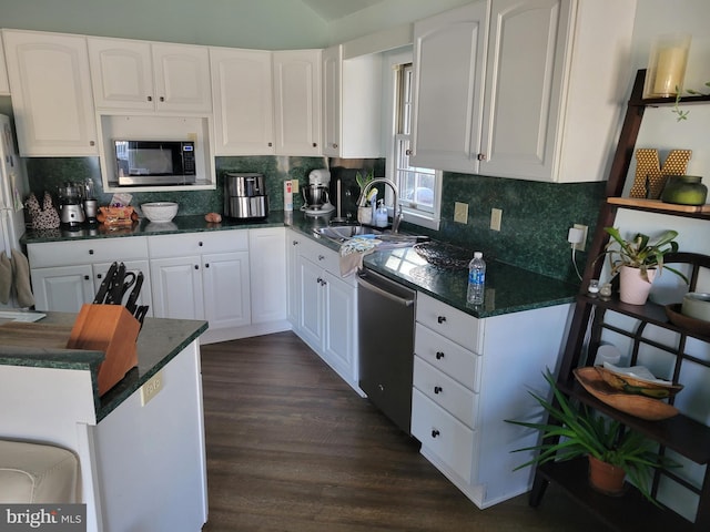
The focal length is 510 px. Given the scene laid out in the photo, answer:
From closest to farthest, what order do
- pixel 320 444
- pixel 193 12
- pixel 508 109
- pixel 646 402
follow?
1. pixel 646 402
2. pixel 508 109
3. pixel 320 444
4. pixel 193 12

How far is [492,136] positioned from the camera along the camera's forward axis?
2.30 meters

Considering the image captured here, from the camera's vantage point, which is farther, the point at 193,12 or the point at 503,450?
the point at 193,12

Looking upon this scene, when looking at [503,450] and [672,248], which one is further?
[503,450]

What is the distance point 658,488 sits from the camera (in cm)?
204

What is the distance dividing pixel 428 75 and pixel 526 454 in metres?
1.93

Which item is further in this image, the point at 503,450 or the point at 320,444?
the point at 320,444

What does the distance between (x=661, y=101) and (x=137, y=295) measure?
6.17 ft

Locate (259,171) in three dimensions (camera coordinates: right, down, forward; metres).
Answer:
(-0.81, -0.80, 4.33)

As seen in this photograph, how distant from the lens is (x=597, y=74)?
197cm

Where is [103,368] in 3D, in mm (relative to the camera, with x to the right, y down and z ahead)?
(-662, 270, 1344)

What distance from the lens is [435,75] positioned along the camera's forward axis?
2615 millimetres

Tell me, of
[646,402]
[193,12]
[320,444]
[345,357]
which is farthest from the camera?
[193,12]

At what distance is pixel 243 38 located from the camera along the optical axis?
406cm

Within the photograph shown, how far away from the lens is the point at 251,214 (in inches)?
156

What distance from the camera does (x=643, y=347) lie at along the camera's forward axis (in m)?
2.06

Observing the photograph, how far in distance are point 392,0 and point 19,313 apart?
2.85m

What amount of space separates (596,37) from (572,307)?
3.56 feet

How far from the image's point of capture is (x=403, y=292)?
2.49 metres

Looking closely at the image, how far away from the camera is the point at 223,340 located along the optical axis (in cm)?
402

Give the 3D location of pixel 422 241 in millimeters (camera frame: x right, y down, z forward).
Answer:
(425, -158, 3234)

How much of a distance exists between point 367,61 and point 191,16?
1.42m

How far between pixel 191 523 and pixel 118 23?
3.40 m
